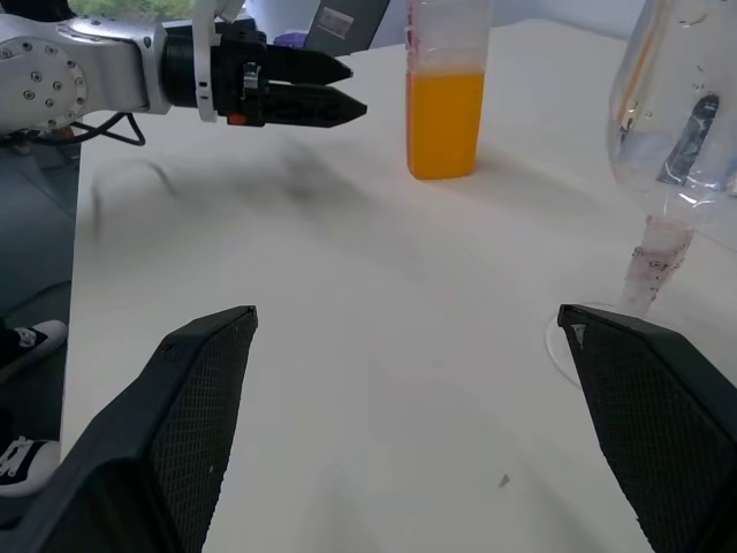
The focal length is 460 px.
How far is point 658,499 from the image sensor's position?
0.229 ft

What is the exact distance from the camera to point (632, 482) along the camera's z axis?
76mm

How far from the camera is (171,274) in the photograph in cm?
29.4

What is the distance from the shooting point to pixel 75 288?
29.0 cm

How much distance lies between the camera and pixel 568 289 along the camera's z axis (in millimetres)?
262

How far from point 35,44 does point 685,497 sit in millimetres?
363

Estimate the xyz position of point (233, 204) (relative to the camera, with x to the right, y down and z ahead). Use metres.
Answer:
(-0.100, -0.058, 0.356)

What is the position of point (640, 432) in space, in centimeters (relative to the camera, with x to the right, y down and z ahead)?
(4.6, 2.5, 7.4)

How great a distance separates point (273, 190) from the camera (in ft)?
1.213

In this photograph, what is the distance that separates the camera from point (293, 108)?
1.035 ft

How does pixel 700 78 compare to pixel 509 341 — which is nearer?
pixel 700 78

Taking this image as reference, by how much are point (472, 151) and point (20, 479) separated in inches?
42.07

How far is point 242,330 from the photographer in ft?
0.309

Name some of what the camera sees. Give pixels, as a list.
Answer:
- glass (679,128)

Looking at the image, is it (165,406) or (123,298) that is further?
(123,298)

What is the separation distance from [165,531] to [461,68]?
1.089 ft

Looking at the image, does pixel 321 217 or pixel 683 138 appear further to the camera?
pixel 321 217

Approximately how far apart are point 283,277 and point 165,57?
6.63 inches
